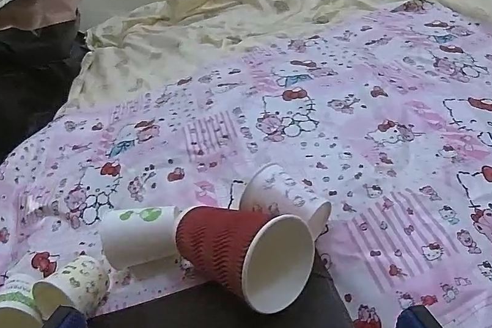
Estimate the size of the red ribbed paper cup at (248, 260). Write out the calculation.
Real size ≈ 12.5 cm
Opposite edges: (181, 254), (310, 267)
Size in pixels = √((310 − 181)² + (267 − 254)²) = 130 px
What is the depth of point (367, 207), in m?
0.370
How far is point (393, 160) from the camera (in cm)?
40.8
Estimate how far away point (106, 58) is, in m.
1.195
